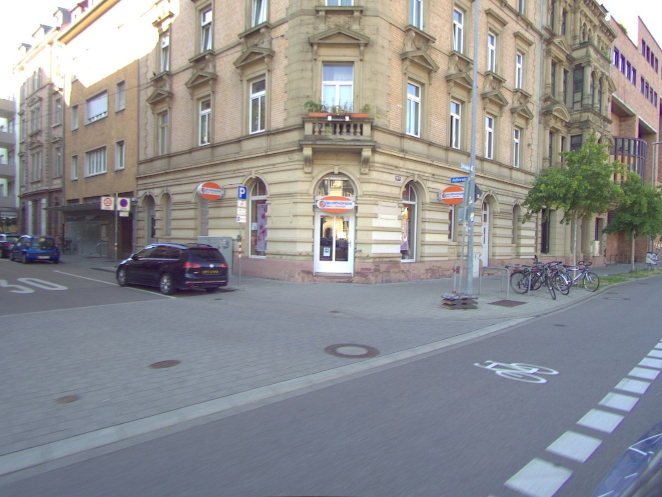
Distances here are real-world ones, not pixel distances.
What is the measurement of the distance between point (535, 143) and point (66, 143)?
29856mm

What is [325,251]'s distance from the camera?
1465cm

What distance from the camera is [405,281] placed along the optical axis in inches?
580

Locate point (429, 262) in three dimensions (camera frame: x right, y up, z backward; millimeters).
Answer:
(3847, -533, -16371)

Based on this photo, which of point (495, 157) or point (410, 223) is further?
point (495, 157)

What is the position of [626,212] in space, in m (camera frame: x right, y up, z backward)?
(16.83, 1.97, -24.23)

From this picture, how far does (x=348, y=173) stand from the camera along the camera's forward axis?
1417 centimetres

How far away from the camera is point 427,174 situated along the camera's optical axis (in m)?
16.2

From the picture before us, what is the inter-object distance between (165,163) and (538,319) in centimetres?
1725

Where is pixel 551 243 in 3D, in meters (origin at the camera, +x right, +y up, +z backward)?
(13.21, 0.29, -25.26)

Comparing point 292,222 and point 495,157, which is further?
point 495,157

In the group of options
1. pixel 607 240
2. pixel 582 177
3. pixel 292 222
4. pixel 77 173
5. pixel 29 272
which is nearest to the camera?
pixel 292 222

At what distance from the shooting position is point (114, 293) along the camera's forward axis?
11263mm

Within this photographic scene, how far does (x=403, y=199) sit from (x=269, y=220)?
5.00 metres

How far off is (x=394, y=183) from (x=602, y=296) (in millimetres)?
7576

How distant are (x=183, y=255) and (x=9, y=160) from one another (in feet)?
124

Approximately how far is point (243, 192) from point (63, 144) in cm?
2227

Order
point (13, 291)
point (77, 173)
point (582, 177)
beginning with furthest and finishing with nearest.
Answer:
point (77, 173) > point (582, 177) > point (13, 291)

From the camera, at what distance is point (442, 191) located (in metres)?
16.8

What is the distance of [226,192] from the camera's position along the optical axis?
1669cm

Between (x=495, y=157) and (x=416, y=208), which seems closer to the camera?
(x=416, y=208)

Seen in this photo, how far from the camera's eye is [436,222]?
55.1 ft

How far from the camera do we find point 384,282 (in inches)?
570
